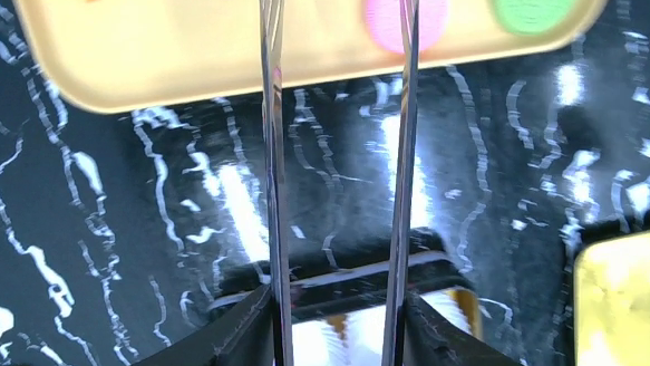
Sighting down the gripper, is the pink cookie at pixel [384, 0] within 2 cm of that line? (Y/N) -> N.
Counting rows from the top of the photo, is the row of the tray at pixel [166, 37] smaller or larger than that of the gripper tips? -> The row number is smaller for the tray at pixel [166, 37].
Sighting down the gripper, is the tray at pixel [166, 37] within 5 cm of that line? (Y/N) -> N.
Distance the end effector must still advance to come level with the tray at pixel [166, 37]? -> Looks like 159 mm.
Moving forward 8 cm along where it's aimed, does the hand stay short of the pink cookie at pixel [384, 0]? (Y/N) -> Y.
